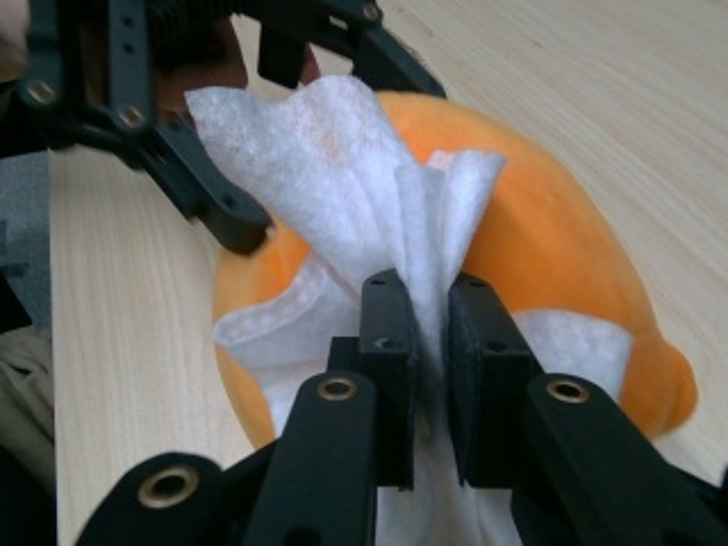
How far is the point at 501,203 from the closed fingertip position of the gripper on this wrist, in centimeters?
3.5

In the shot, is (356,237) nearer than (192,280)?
Yes

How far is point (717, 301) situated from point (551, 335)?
0.154 metres

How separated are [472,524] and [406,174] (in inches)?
2.70

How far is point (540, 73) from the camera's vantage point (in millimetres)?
331

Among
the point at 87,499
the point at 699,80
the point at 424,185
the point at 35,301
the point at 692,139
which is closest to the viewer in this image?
the point at 424,185

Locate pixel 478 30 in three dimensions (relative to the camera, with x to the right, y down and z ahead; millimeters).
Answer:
(88, -186, 376)

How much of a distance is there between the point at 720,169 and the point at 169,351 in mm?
293

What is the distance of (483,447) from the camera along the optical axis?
7.5 centimetres

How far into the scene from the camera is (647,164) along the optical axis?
0.265 metres

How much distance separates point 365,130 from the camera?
121 mm

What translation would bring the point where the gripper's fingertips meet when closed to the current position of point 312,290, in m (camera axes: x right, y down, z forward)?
(-0.022, -0.003, 0.001)

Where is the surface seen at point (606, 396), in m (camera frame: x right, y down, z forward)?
(0.032, 0.017, 0.065)

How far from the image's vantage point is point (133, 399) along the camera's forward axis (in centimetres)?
21.1

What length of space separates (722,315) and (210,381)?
0.218m

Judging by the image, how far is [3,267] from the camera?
1.226 metres

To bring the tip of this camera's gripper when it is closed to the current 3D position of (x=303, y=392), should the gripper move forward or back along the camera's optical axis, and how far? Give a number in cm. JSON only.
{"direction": "back", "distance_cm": 4.5}

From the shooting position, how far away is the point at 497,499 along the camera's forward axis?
0.079 metres

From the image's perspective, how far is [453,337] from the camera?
90 millimetres

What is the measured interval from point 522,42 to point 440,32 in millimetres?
63

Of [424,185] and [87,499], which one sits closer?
[424,185]

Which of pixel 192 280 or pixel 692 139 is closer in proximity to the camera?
pixel 192 280

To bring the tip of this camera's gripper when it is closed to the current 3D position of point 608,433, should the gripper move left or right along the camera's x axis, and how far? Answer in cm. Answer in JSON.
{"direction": "right", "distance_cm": 1.8}

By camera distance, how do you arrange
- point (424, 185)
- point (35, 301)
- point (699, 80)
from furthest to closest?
point (35, 301) > point (699, 80) > point (424, 185)

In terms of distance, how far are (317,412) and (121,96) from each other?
0.381 feet

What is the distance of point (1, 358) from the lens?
1.154 ft

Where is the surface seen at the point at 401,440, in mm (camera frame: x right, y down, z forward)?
(6, 25, 75)
